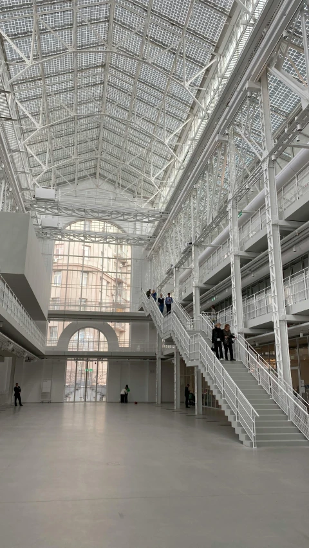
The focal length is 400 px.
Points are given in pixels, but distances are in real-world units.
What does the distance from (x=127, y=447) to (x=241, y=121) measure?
1772cm

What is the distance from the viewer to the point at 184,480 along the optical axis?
24.9 ft

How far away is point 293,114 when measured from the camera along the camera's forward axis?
21609 mm

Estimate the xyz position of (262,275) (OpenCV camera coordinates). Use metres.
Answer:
(5.85, 0.07, 21.52)

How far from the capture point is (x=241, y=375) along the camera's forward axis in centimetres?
1612

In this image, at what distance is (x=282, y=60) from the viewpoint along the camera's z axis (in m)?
16.2

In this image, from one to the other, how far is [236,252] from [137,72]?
14664 millimetres

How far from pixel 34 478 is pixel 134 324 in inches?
1352

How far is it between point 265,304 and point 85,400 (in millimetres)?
25426

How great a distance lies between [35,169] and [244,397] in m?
30.9

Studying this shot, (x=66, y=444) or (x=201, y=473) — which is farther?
(x=66, y=444)

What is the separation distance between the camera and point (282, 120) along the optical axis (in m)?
23.8

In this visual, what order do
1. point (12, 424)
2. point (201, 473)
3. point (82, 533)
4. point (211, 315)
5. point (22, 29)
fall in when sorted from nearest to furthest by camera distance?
point (82, 533)
point (201, 473)
point (12, 424)
point (22, 29)
point (211, 315)

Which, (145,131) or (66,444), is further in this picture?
(145,131)

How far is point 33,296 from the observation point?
81.4 ft

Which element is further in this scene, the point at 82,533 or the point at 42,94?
the point at 42,94

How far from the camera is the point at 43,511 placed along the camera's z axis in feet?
18.7

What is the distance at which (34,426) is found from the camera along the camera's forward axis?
1642 centimetres

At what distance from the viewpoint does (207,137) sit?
23.0 m

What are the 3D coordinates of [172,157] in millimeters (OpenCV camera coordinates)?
(1529, -10063, 34438)

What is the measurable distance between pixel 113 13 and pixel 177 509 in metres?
24.8

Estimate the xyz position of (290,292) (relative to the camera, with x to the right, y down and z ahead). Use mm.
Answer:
(6266, 863, 18438)

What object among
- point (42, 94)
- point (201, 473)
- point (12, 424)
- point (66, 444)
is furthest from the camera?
point (42, 94)
